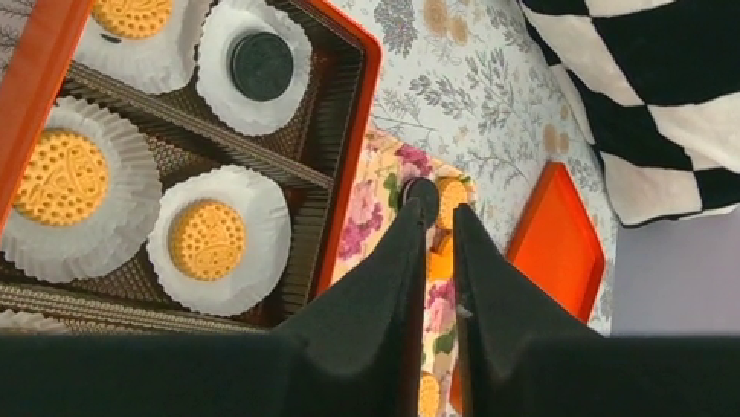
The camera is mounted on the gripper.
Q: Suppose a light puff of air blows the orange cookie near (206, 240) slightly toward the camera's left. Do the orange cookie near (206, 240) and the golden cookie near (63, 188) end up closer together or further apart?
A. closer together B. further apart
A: A.
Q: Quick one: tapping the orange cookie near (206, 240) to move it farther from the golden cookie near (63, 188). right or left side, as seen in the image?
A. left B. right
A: A.
